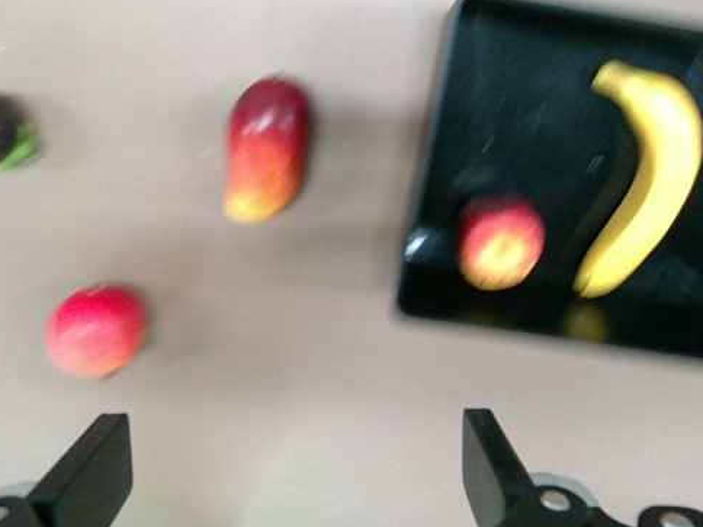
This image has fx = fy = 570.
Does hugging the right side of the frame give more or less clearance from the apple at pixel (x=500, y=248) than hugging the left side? Less
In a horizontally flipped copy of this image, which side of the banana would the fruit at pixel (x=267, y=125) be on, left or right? Right
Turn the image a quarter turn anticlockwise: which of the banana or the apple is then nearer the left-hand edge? The banana
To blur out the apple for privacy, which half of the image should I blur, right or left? Right
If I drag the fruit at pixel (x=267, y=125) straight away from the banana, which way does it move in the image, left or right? Left
